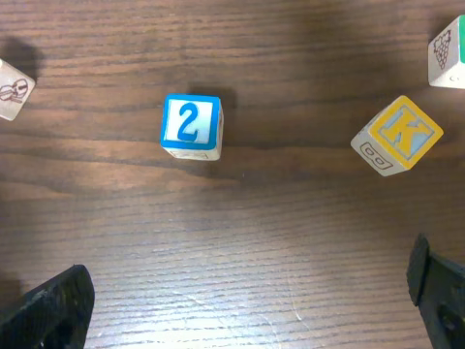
Query: For the fingertips to meet the key drawing, what sideways, vertical and forward/back shift is required (centimetres)? Tell me briefly.
Result: Move the gripper 14.0 cm left, 3.8 cm up and 11.5 cm forward.
